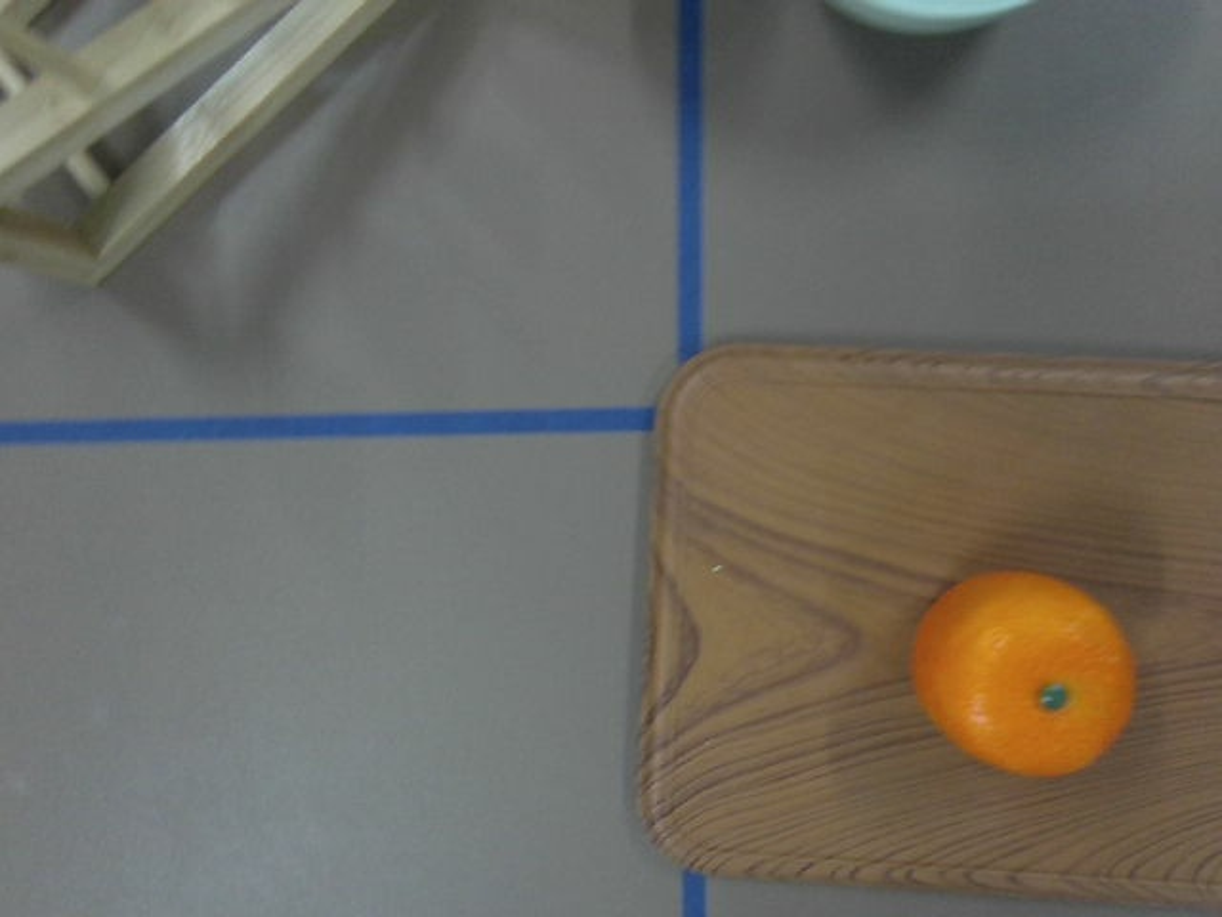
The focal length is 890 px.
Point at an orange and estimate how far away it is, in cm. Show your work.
Position in the image: (1024, 673)
Edges: (980, 759), (1068, 583)
Size in the image = sqrt((1068 - 980)^2 + (759 - 583)^2) = 197 px
True size: about 7.0 cm
Depth = focal length * true size / size in the image = 890 * 7.0 / 197 = 31.6 cm
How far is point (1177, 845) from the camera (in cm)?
35.4
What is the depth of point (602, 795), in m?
0.38
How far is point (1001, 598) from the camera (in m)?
0.32
